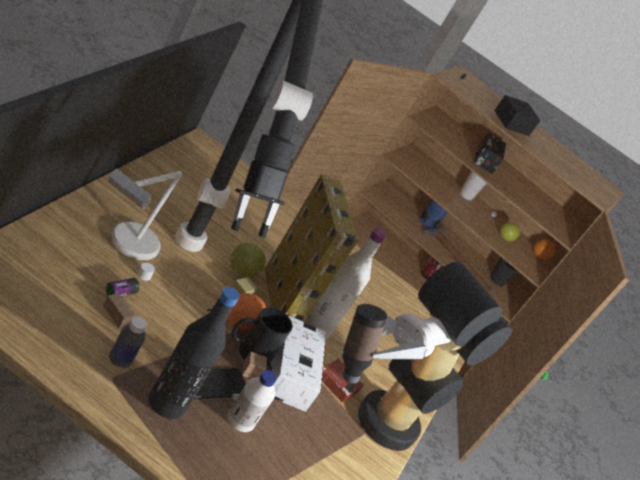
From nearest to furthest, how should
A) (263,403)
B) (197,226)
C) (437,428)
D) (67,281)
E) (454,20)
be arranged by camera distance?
(263,403)
(67,281)
(197,226)
(437,428)
(454,20)

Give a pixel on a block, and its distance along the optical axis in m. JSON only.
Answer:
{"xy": [254, 365], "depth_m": 1.839}

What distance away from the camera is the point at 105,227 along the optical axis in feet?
6.563

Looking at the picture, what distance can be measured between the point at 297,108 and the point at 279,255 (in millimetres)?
591

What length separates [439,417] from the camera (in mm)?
3039

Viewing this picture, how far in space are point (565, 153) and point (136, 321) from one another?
1.760 m

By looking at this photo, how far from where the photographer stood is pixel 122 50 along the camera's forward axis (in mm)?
3864

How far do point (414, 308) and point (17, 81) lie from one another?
1849mm

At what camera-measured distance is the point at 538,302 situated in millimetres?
2893

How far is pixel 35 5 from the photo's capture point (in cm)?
380.3

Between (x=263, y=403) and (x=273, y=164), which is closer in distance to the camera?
(x=273, y=164)

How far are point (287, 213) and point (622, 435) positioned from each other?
184.0cm

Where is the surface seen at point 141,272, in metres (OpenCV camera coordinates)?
(-0.378, 0.069, 1.924)

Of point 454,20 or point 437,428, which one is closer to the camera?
point 437,428

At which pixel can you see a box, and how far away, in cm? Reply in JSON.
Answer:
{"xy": [311, 250], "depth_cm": 193.8}

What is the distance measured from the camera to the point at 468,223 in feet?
9.932

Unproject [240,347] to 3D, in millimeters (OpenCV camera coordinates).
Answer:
(-167, 225, 1904)

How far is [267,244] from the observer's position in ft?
7.339

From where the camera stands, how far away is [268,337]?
184.5cm
